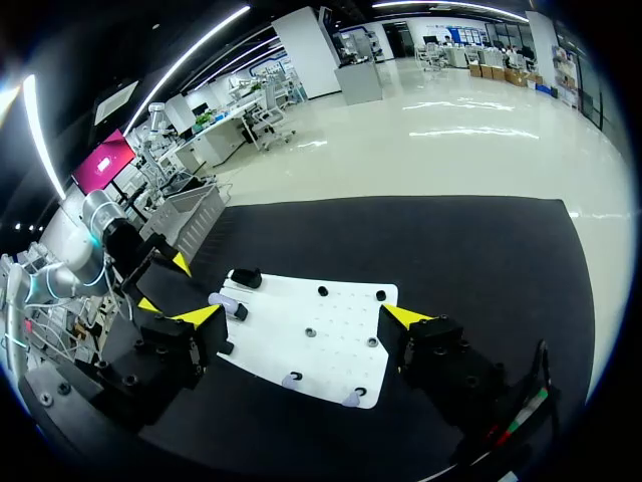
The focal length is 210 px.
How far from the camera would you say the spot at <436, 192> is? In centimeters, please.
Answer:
129.1 cm or so.
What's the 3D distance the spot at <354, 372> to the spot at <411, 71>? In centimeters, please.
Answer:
roughly 615.1 cm
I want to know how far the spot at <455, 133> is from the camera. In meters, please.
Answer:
The depth is 1.669 m.
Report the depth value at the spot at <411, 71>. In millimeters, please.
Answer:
It's 3748 mm away.
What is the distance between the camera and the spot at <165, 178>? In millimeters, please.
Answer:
Estimated at 2307 mm.
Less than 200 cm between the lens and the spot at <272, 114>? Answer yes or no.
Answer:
no
